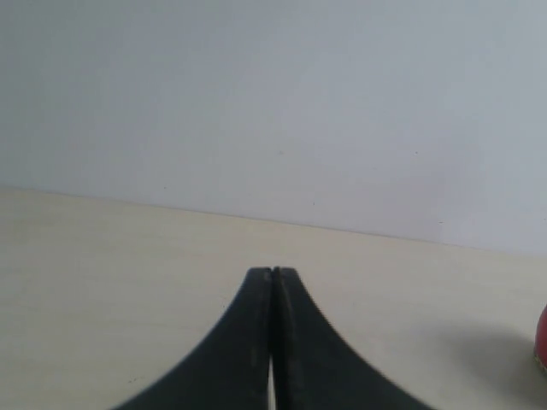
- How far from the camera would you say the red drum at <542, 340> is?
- Close to 49 cm.
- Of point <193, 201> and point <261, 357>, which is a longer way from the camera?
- It's point <193, 201>.
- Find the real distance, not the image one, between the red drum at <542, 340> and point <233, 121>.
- Approximately 48 cm.
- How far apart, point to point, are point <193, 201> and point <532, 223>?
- Just about 63 cm.
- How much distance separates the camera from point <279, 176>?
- I'd say 69 cm.
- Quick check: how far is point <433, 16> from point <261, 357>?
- Best guess: 65 cm.
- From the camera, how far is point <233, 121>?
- Roughly 64 cm.
